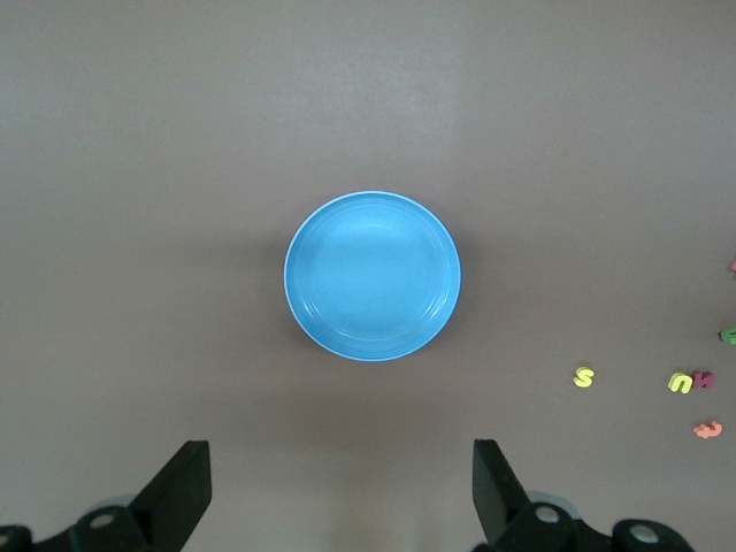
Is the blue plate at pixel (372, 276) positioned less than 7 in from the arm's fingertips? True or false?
False
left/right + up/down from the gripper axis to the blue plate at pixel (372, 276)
0.4 in right, then 1.4 in up
